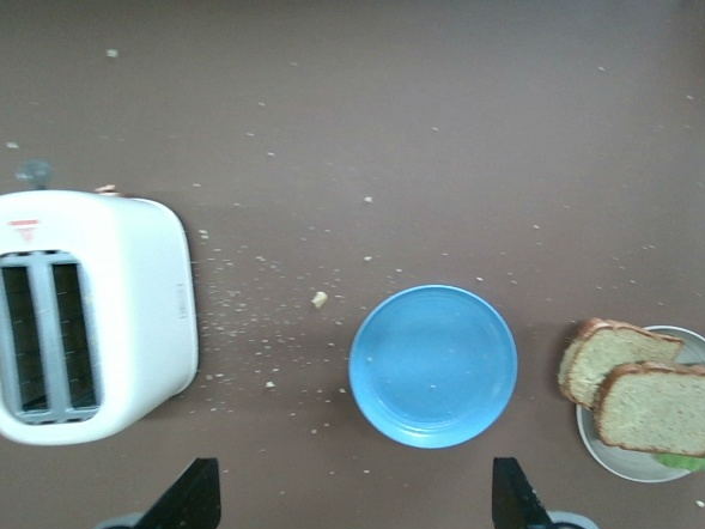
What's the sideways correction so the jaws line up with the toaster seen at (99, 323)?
23.1 centimeters left.
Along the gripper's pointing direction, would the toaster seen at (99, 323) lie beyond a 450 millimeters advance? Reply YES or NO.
NO.
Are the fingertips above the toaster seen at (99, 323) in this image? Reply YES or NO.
NO.
